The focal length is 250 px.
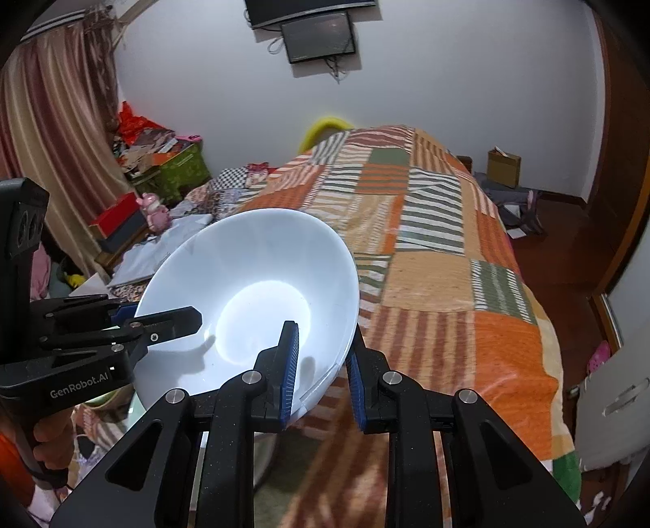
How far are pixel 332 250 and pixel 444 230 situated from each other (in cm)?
36.0

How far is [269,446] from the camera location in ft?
0.577

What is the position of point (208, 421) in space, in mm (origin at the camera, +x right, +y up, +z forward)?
(-33, -46, 61)

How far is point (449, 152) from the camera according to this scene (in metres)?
0.713

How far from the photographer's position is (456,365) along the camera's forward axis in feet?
0.669

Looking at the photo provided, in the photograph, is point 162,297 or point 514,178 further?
point 514,178

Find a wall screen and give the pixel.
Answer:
(317, 36)

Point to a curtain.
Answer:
(53, 134)

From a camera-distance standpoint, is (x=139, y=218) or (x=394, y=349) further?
(x=139, y=218)

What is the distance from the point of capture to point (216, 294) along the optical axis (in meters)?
0.170

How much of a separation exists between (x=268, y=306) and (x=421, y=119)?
157.4 centimetres

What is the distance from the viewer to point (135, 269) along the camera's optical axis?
2.470 ft

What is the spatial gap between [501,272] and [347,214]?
300 mm

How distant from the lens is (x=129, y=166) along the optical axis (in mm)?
1327

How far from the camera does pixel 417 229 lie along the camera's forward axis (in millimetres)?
423

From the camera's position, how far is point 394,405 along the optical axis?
65 mm

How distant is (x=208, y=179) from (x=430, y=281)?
190.1 centimetres

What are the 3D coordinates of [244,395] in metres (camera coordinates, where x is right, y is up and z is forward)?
(-0.021, -0.037, 0.065)

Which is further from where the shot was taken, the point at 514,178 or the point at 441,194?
the point at 514,178
